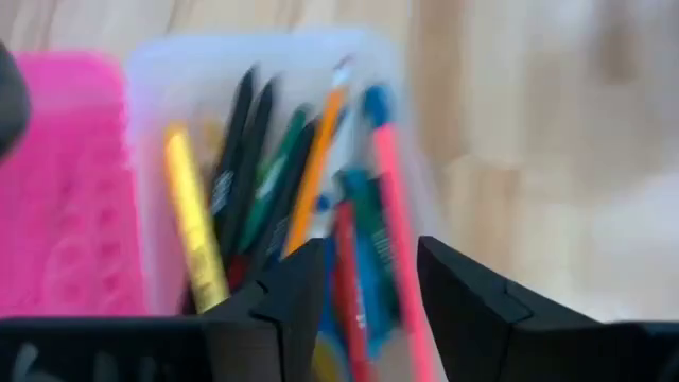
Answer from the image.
The fingertips would draw even with the pink lid at (64, 192) after a forward move of 6.5cm.
Measured left/right from the fingertips, the pink lid at (64, 192) sits 15.1cm left.
